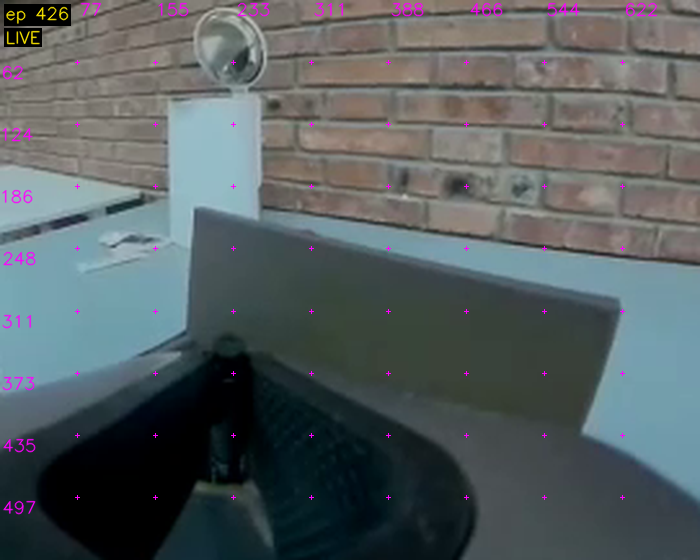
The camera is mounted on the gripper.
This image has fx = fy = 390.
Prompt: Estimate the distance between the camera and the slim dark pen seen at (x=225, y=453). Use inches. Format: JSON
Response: {"value_in": 4.4}

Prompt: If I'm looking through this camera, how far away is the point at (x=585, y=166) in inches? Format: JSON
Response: {"value_in": 21.3}

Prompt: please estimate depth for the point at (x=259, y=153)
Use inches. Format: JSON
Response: {"value_in": 21.2}

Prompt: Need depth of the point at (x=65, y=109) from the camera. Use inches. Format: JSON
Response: {"value_in": 32.9}

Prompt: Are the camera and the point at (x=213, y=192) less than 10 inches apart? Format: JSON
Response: {"value": false}

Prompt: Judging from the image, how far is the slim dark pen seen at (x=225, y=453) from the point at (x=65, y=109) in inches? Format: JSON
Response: {"value_in": 46.1}

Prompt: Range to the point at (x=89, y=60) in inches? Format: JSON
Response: {"value_in": 29.4}

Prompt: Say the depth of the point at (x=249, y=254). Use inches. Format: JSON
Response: {"value_in": 5.9}

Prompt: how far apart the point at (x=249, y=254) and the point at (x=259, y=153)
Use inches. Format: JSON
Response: {"value_in": 17.1}

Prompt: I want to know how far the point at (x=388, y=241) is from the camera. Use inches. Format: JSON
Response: {"value_in": 23.9}

